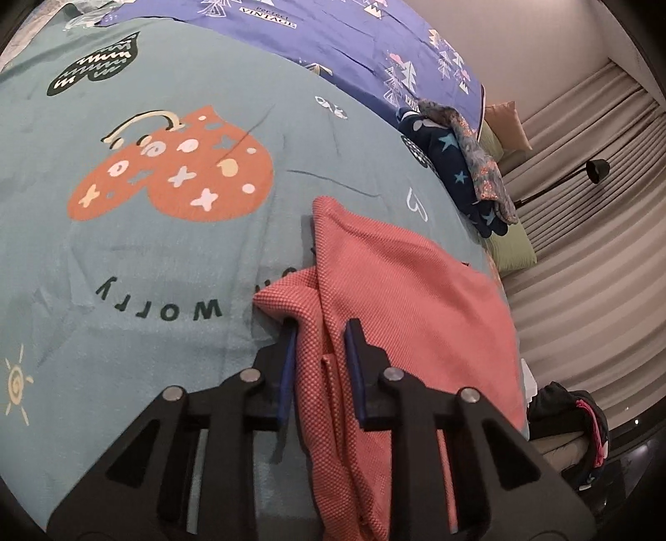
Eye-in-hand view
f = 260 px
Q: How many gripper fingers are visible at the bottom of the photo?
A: Two fingers
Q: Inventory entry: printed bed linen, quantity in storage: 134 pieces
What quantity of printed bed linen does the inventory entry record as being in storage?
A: The inventory entry records 134 pieces in storage.
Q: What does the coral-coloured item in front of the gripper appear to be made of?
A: Textured fabric
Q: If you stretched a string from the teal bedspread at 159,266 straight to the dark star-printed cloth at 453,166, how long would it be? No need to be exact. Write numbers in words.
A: Four hundred eighty-seven millimetres
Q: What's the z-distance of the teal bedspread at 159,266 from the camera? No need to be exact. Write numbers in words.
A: One hundred eight millimetres
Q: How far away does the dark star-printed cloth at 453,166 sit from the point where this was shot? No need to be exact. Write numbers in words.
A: Four hundred seventeen millimetres
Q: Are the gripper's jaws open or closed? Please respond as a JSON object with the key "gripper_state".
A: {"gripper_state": "open"}
